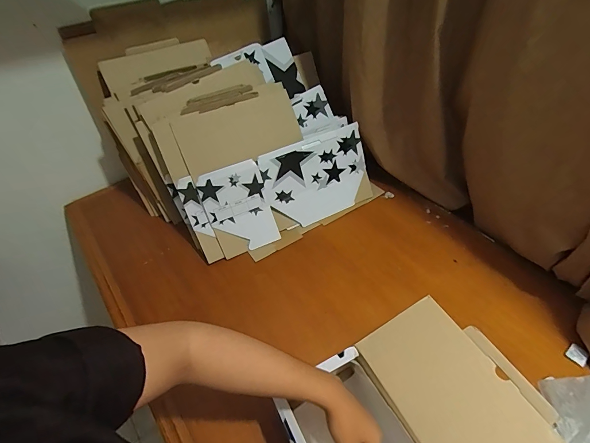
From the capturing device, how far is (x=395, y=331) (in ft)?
1.682

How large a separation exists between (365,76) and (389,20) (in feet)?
0.421

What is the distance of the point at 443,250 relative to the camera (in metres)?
0.758

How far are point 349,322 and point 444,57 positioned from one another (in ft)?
1.833

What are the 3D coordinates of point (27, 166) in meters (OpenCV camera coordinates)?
(-0.674, -0.140, 0.823)

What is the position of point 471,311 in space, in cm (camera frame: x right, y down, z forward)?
(35.9, 18.4, 66.5)

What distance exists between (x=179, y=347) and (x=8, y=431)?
0.168m

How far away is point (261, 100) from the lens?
0.751 meters

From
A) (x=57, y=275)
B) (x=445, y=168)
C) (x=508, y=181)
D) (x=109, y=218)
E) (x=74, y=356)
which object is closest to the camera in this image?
(x=74, y=356)

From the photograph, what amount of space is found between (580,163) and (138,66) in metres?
0.900

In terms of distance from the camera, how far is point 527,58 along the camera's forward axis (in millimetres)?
496

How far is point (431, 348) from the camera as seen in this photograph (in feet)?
1.612

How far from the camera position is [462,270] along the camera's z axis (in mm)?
723

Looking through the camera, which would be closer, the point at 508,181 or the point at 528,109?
the point at 528,109

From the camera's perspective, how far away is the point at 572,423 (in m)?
0.441

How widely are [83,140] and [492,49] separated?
934 millimetres

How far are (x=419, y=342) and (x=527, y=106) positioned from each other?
41.9 cm

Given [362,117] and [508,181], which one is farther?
[362,117]

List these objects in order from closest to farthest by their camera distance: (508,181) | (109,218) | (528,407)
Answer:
(528,407), (508,181), (109,218)

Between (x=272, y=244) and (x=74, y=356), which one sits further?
(x=272, y=244)

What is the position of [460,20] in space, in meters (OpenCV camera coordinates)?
(0.293, -0.356, 0.578)

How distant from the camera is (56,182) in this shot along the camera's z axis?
0.871 metres

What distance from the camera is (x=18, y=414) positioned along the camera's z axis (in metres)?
0.185
